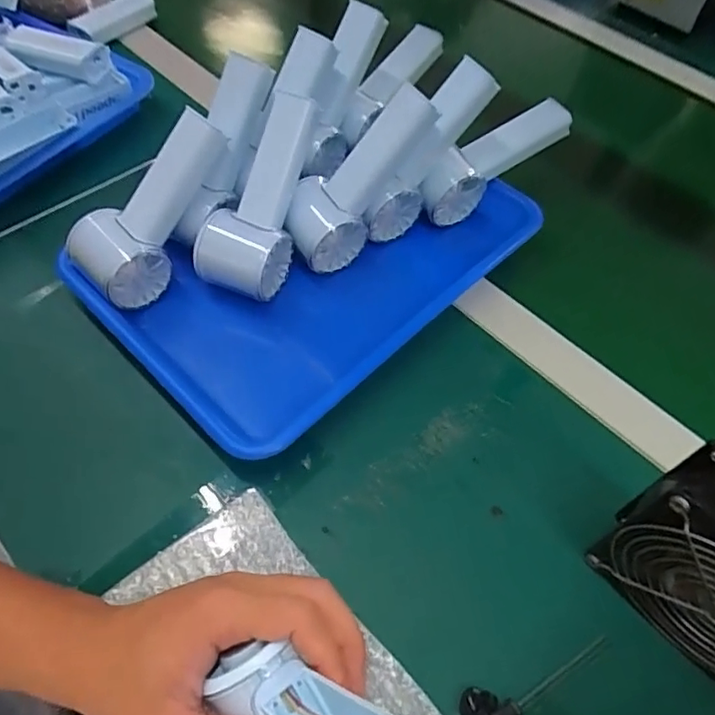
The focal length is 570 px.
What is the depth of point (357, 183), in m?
0.414
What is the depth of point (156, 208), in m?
0.404
